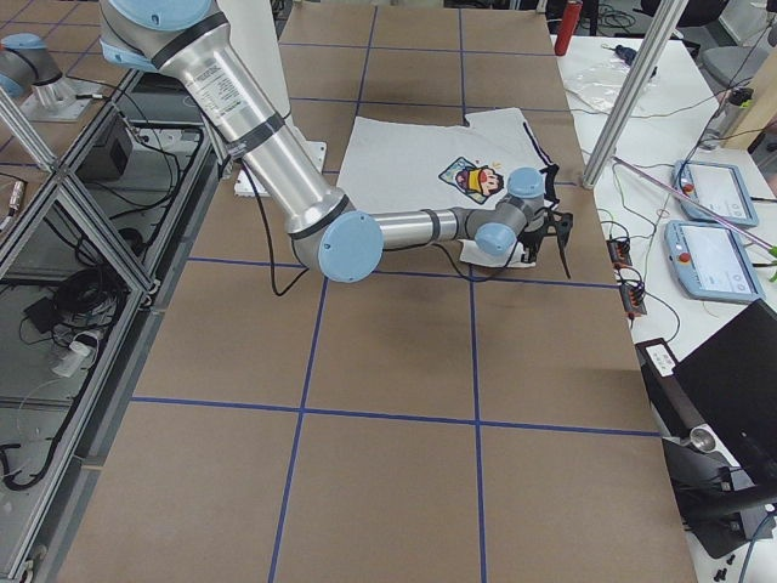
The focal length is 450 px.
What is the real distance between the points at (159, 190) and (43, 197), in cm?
100.7
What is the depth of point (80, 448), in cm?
178.7
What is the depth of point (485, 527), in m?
0.89
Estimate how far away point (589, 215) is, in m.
1.38
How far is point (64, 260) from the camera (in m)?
2.17
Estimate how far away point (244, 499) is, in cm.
91.5
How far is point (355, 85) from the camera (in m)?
1.78
